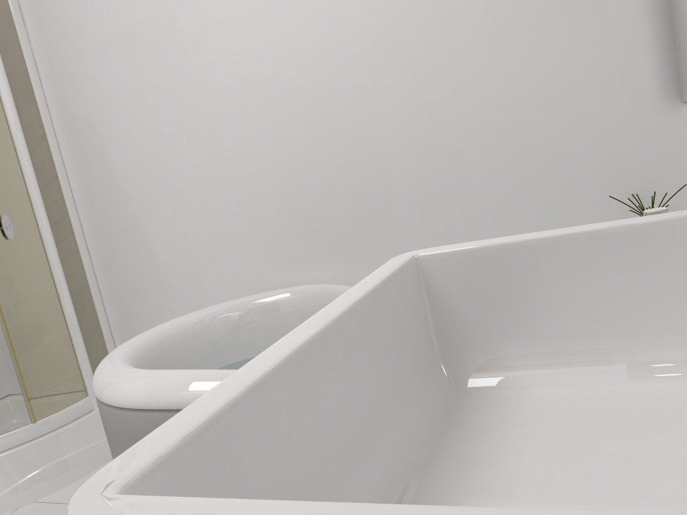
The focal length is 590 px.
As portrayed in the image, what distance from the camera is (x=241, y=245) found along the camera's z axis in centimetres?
252

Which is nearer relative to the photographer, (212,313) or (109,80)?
(212,313)

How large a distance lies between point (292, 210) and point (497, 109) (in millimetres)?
877

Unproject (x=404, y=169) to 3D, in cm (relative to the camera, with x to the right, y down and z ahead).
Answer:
(22, -32, 218)

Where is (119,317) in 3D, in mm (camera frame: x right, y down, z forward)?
(-1083, 290, 2871)

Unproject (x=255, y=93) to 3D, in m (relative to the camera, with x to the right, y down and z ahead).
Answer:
(-0.34, -0.64, 2.34)

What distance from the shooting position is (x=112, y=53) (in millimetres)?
2551

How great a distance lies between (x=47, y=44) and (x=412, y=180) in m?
1.79

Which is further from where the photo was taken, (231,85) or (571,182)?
(231,85)

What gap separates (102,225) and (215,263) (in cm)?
62

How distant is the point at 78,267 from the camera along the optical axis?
276 cm

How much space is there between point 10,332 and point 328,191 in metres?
1.43

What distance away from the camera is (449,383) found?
841 mm

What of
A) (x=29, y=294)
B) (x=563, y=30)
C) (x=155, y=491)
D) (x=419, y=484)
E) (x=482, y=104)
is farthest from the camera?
(x=29, y=294)

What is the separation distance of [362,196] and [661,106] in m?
1.03

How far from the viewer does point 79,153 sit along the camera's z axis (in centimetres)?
274

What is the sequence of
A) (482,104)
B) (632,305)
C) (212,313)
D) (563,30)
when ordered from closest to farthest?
(632,305)
(563,30)
(482,104)
(212,313)

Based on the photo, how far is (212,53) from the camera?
237cm

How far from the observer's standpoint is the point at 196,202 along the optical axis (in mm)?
2554

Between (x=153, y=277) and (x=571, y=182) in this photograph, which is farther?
(x=153, y=277)

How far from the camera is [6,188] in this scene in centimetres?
248

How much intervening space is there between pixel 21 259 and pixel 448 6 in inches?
77.6

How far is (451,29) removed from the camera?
6.59 ft
